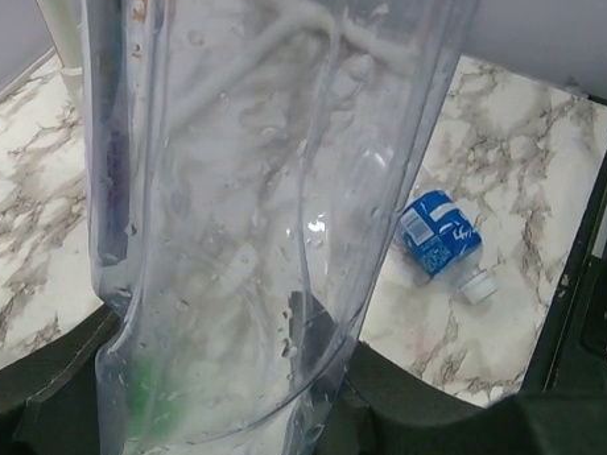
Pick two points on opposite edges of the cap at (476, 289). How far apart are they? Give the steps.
Actual span: about 3.1 cm
Edge pixels: (466, 297), (492, 278)
Span in the image = sqrt((492 - 466)^2 + (297 - 278)^2) = 32 px
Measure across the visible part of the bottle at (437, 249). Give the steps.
Actual span: about 6.2 cm
Edge pixels: (420, 264), (469, 222)
Span in the image = sqrt((469 - 420)^2 + (264 - 222)^2) = 65 px
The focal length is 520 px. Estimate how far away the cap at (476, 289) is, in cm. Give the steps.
Depth = focal length * actual span / span in the image = 520 * 3.1 / 32 = 50.4 cm
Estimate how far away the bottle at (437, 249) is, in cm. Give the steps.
Depth = focal length * actual span / span in the image = 520 * 6.2 / 65 = 49.6 cm
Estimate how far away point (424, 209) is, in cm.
51.2
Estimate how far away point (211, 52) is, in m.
0.072
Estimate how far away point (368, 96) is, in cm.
7.6
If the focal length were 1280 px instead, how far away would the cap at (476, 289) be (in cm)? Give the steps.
Depth = focal length * actual span / span in the image = 1280 * 3.1 / 32 = 124.0 cm
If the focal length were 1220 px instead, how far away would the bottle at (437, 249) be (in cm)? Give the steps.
Depth = focal length * actual span / span in the image = 1220 * 6.2 / 65 = 116.4 cm
